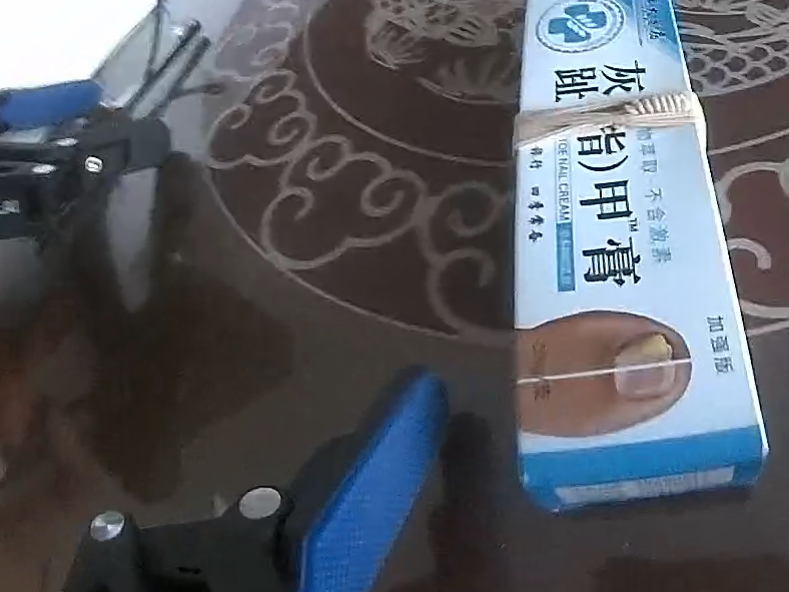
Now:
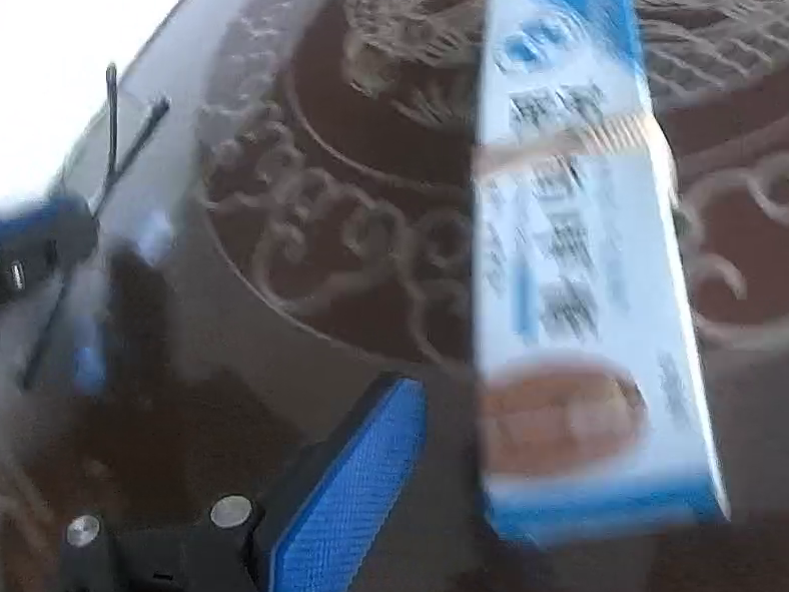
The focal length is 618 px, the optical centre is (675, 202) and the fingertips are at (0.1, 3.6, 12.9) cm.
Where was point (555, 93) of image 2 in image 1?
[599, 71]
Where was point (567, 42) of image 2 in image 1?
[611, 26]
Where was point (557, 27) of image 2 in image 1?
[600, 12]
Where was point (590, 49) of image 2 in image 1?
[633, 33]
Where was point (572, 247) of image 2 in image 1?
[618, 213]
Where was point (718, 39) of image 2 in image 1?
[746, 43]
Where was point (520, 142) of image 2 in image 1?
[565, 114]
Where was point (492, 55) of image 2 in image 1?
[534, 33]
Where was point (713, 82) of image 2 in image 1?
[741, 81]
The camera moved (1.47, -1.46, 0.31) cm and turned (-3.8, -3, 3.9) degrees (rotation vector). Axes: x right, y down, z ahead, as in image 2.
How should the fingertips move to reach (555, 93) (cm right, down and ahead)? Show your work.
Match in image 1: (599, 71)
Lens distortion: small
Without the rotation = (599, 71) rotated by (3.8, 3, -3.9) degrees = (620, 33)
Parallax in x = 620 - 555 = 65 px
Pixels from centre = 620 - 675 = -55 px
Depth = (focal length * move right - pixels from centre * move ahead) / parallax = (618 * 1.47 - (-55) * 0.31) / 65 = (908.46 - (-17.05)) / 65 = 925.51 / 65 = 14.2 cm
Right of the camera = (x - centre x) * depth / focal length = (555 - 675) * 14.2 / 618 = -2.8 cm
Down from the camera = (y - centre y) * depth / focal length = (93 - 202) * 14.2 / 618 = -2.5 cm
From the fingertips = (right, down, depth) - fingertips = (-2.8, -2.5, 14.2) - (0.1, 3.6, 12.9) = (-2.9, -6.1, 1.3) cm
Between the fingers? no
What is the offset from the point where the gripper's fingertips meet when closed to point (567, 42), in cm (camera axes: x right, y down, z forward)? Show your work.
Match in image 1: (611, 26)
Lens distortion: small
Without the rotation = (611, 26) rotated by (3.8, 3, -3.9) degrees = (629, -14)
Parallax in x = 629 - 567 = 62 px
Pixels from centre = 629 - 675 = -46 px
Depth = (focal length * move right - pixels from centre * move ahead) / parallax = (618 * 1.47 - (-46) * 0.31) / 62 = (908.46 - (-14.26)) / 62 = 922.72 / 62 = 14.9 cm
Right of the camera: about -2.7 cm
Down from the camera: about -4.0 cm
From the fingertips = (right, down, depth) - fingertips = (-2.7, -4.0, 14.9) - (0.1, 3.6, 12.9) = (-2.8, -7.6, 2.0) cm
Between the fingers? no
